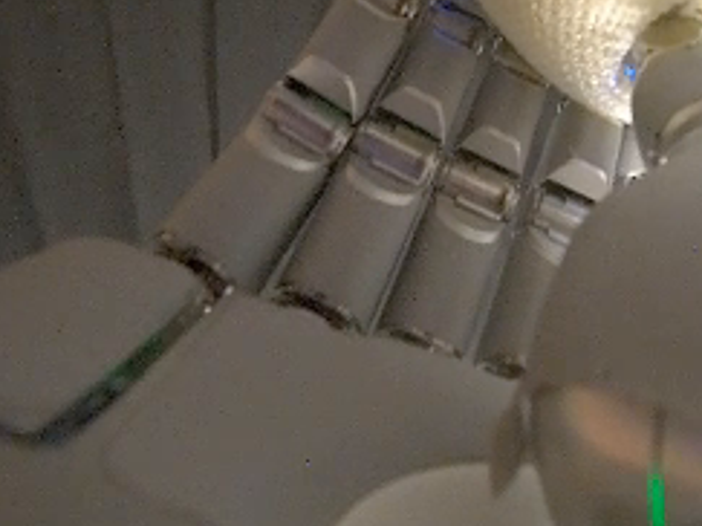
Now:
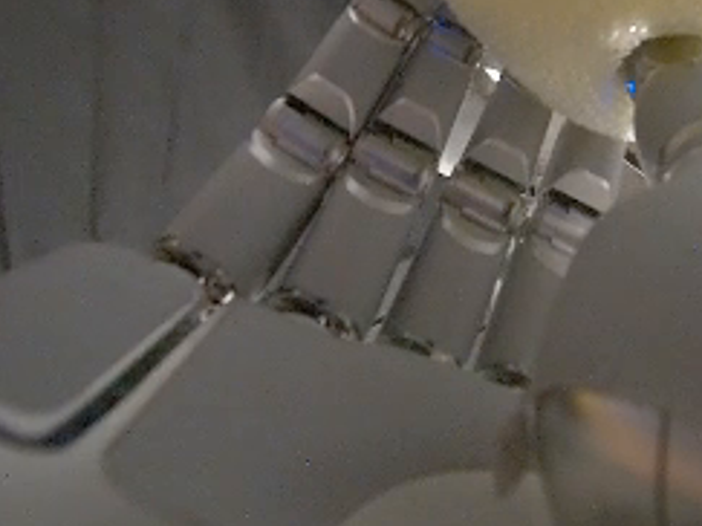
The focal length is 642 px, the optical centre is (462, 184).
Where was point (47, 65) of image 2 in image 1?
[259, 64]
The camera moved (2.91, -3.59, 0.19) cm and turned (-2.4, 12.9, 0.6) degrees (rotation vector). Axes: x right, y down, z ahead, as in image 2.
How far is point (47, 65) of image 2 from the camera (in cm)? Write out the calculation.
Same point in image 1: (259, 64)
Lens distortion: small, but non-square pixels can throw off triangulation
Depth: about 59.5 cm
